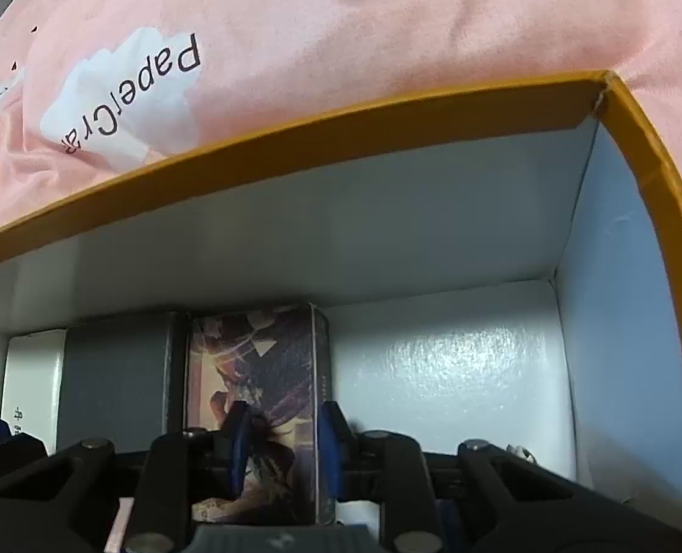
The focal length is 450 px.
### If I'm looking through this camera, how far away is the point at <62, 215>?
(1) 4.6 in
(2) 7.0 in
(1)

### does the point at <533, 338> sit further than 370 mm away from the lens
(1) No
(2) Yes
(1)

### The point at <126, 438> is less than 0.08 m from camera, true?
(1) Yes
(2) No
(2)

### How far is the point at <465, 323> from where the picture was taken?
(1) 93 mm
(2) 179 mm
(2)

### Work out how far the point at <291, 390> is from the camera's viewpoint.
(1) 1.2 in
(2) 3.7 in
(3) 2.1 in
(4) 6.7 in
(4)

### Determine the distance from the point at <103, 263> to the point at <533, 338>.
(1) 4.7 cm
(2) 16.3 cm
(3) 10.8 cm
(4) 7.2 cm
(2)

